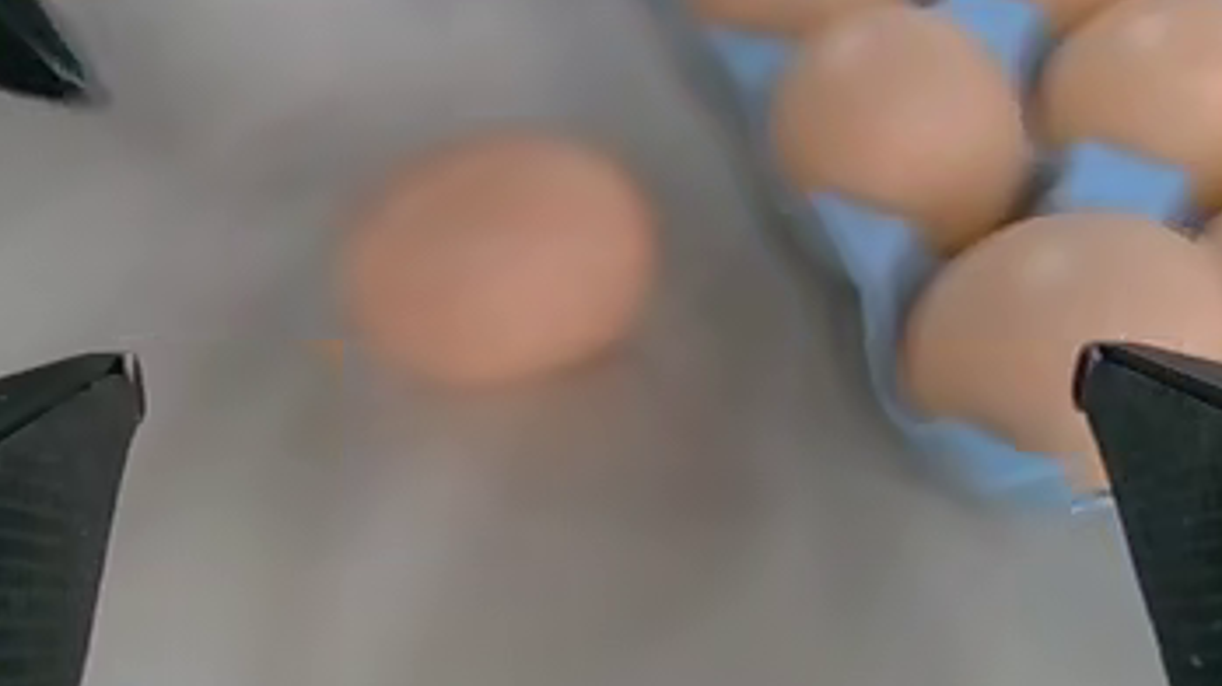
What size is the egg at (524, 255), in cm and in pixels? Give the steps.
Actual span ≈ 5.1 cm
Edges: (339, 289), (656, 232)
Apparent span = √((656 - 339)² + (289 - 232)²) = 322 px
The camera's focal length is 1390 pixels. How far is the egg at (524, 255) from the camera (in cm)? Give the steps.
Distance = focal length · actual span / apparent span = 1390 · 5.1 / 322 = 22.0 cm
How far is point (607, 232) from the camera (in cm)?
21.6
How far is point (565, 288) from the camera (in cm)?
21.1
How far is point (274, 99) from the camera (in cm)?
28.7
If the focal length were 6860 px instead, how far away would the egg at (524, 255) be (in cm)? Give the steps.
Distance = focal length · actual span / apparent span = 6860 · 5.1 / 322 = 108.7 cm
